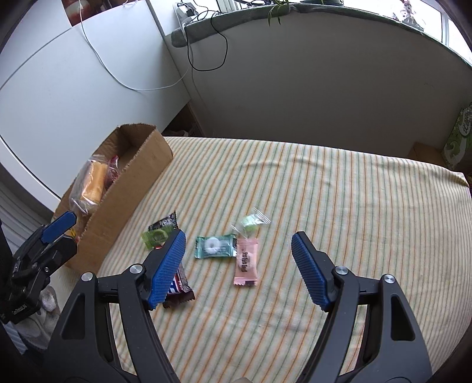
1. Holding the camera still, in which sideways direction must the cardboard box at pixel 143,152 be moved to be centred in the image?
Right.
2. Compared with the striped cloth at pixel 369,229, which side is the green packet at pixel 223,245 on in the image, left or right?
Left.
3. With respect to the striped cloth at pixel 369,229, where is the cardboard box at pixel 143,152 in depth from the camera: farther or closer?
Farther.
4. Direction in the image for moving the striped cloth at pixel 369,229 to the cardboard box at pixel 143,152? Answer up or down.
Up.
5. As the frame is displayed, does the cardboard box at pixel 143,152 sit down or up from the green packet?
Up.
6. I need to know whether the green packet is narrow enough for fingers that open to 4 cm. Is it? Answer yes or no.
Yes.
